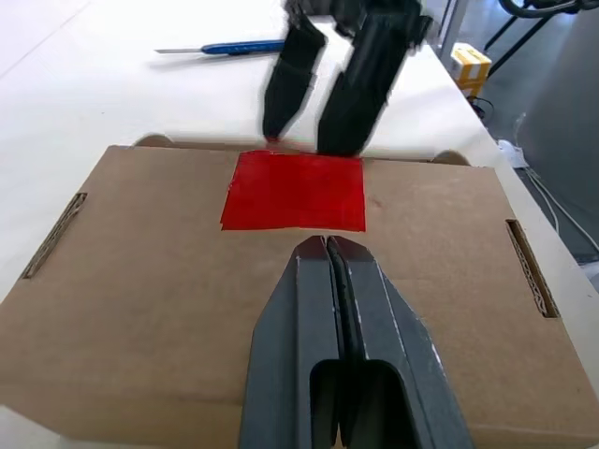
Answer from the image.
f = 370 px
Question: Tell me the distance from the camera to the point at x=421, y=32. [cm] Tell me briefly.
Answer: Somewhere near 15.4 cm.

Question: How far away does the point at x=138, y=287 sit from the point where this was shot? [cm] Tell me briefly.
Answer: Somewhere near 10.5 cm.

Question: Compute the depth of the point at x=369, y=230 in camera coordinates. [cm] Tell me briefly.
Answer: 12.2 cm from the camera.

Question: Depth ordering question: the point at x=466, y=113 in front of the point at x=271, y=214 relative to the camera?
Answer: nope

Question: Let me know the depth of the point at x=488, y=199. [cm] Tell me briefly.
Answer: Estimated at 12.9 cm.

